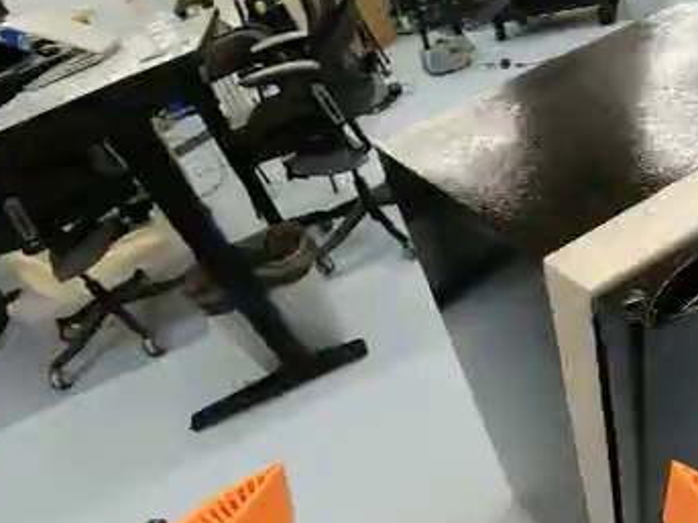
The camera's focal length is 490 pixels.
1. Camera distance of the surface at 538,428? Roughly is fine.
20 in.
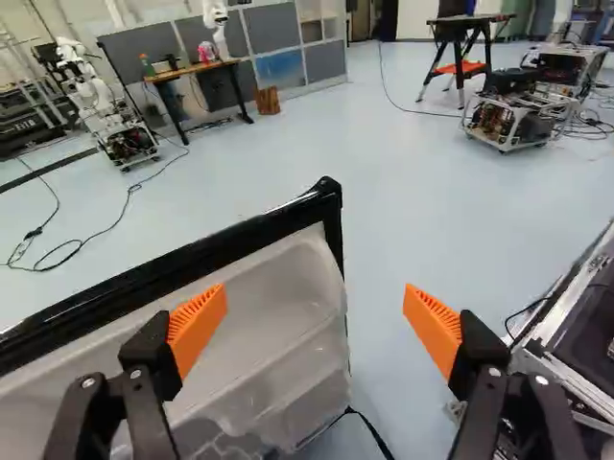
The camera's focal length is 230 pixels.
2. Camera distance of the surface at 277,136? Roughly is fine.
104 in.
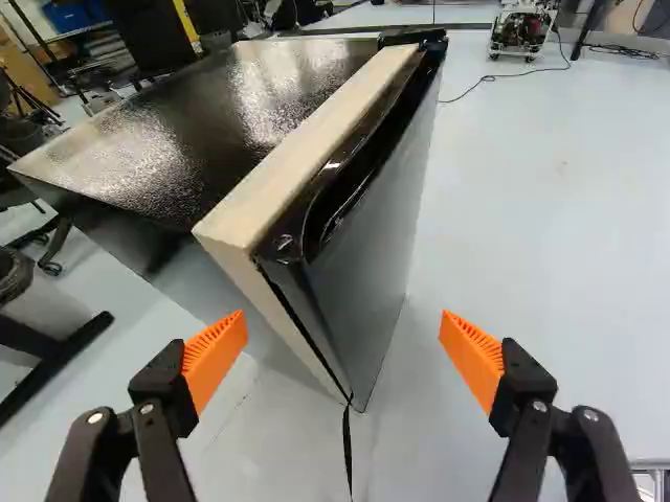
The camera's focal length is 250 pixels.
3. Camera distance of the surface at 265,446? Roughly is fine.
29 in.
